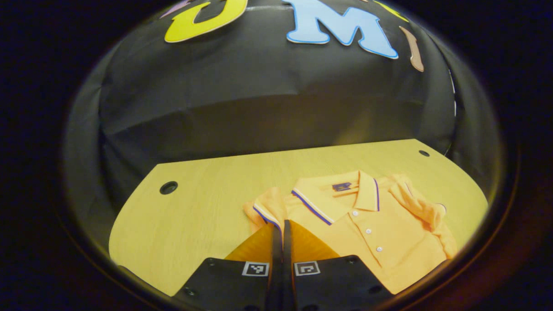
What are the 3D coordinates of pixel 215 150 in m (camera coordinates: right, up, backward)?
(-0.191, 0.017, -0.427)

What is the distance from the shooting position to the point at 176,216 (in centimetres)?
21.4

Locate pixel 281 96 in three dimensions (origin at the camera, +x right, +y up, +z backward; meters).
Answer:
(0.012, 0.177, -0.359)

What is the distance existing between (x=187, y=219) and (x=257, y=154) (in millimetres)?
277

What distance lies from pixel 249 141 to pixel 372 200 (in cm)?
35.5

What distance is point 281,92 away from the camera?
35.4cm

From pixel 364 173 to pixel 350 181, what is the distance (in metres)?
0.044

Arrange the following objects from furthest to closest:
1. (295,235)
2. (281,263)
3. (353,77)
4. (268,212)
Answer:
(353,77)
(268,212)
(295,235)
(281,263)

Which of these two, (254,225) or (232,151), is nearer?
(254,225)

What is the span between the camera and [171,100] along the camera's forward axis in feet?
1.092

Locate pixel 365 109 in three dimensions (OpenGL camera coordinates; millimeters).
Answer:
(284, 171, -386)

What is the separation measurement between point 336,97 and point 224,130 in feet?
1.113

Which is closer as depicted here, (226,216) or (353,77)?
(226,216)

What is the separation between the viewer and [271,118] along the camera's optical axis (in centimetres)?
38.8

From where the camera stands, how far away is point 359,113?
15.47 inches

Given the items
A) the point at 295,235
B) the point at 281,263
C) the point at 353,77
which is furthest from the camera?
the point at 353,77

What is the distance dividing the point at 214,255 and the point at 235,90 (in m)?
0.410

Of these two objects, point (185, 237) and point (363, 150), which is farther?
point (363, 150)

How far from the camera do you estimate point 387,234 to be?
0.148 m

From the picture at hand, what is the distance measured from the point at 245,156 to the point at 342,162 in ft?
0.888

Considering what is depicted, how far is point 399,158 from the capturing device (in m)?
0.351

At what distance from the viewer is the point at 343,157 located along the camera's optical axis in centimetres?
38.1

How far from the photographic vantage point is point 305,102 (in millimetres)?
370
